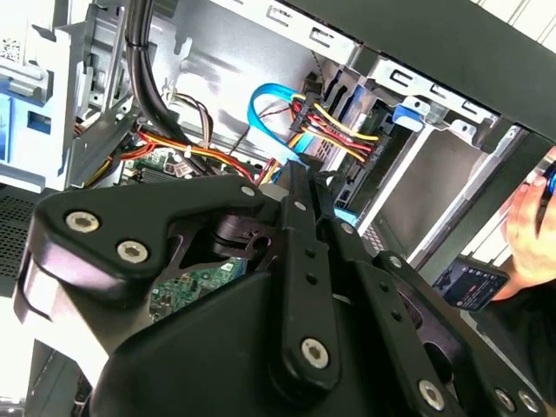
Looking at this photo, what's the depth of the spot at [398, 23] in cm?
15.7
distance camera the spot at [361, 371]
[cm]
7.4
I'd like the distance from the camera to the spot at [460, 266]. [cm]
47.1
Along the viewing direction, how far away is the spot at [247, 240] in cm?
11.1
